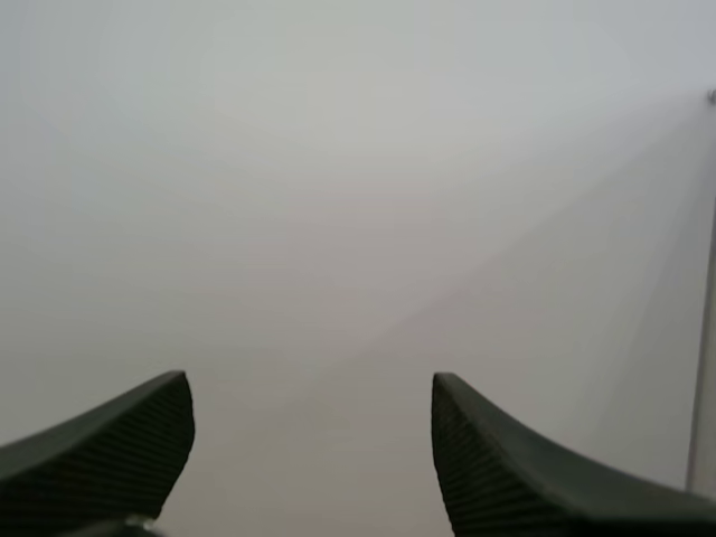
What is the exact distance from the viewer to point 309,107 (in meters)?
0.407

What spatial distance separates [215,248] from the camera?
0.412 metres

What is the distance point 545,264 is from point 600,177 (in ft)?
0.343

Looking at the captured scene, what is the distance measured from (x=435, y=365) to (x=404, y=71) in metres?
0.290

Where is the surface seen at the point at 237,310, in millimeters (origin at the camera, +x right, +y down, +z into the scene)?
(-119, 36, 420)

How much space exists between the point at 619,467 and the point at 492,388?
0.171m

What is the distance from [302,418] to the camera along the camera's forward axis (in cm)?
43.5

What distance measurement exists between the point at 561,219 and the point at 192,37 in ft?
1.286

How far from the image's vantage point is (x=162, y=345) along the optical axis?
41.7cm

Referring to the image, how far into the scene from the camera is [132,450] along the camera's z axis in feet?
0.290

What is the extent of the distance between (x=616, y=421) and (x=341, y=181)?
0.387 meters

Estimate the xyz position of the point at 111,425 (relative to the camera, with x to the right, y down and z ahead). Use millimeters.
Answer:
(-47, 29, 82)

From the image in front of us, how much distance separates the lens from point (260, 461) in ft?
1.427

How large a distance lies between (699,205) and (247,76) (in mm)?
474

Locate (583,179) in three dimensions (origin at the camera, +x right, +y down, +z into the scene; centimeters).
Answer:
(22.6, -9.5, 43.7)

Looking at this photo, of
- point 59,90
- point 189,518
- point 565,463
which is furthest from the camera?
point 189,518

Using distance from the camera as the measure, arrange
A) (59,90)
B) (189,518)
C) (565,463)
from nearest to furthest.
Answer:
(565,463)
(59,90)
(189,518)

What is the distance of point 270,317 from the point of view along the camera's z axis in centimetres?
42.3

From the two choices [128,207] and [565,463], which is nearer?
[565,463]

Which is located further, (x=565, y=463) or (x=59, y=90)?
(x=59, y=90)

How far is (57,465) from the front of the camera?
0.068m

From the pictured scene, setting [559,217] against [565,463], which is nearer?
[565,463]

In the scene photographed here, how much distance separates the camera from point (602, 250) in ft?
1.460
